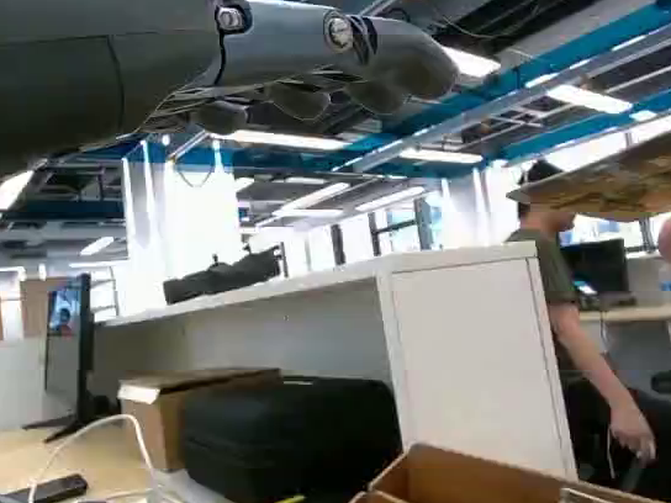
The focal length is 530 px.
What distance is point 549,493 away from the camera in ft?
0.693

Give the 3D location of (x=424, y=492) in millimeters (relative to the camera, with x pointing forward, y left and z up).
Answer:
(265, -44, -120)

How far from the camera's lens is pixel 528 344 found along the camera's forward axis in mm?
507

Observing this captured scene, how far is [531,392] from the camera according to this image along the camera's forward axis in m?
0.497

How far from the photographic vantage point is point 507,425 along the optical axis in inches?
18.65

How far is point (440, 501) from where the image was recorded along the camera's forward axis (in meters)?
0.257

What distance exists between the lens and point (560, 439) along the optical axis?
0.512 metres

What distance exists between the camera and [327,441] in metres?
0.589

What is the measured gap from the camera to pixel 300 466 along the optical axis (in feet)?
1.848

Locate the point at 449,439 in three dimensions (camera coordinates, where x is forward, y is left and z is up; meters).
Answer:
(0.431, -0.091, -0.152)

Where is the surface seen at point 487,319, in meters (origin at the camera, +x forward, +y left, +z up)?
(0.482, -0.135, -0.061)

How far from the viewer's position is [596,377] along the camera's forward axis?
130.0 centimetres

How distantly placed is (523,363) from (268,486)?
0.931ft
